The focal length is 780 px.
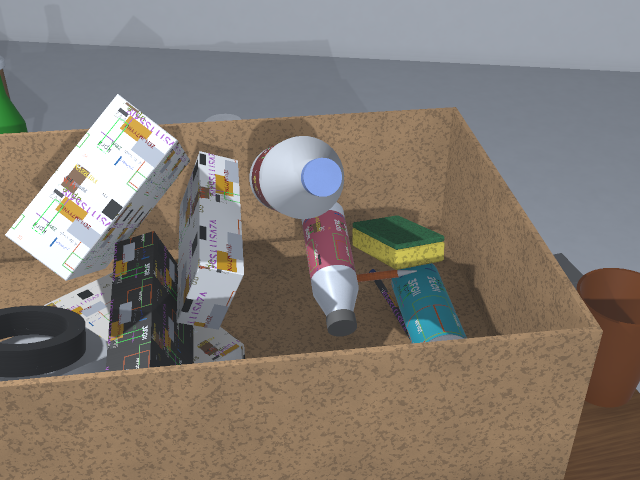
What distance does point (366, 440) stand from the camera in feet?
2.033

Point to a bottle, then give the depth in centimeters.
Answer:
[298,177], 63.5 centimeters

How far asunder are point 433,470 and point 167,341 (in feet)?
0.847

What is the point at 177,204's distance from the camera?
931 millimetres

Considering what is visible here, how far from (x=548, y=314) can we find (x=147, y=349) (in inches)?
13.54

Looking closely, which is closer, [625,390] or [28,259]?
[625,390]

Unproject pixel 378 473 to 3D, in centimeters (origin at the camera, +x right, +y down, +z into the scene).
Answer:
(4.8, 19.2, 64.4)

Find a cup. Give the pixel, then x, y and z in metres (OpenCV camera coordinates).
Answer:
(617, 338), at (0.263, 0.087, 0.692)

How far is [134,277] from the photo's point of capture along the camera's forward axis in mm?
722

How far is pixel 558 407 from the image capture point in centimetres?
62.8

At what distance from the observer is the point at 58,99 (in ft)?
10.854

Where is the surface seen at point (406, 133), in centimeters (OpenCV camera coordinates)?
(10.1, -12.5, 91.8)

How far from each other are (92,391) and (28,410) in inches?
1.89

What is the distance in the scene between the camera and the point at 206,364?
55.7 centimetres

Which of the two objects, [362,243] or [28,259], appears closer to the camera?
[362,243]

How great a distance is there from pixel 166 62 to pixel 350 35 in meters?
0.866

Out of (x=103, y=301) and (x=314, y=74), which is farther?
(x=314, y=74)

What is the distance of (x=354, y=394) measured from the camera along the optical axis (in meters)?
0.589

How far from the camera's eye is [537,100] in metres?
3.294
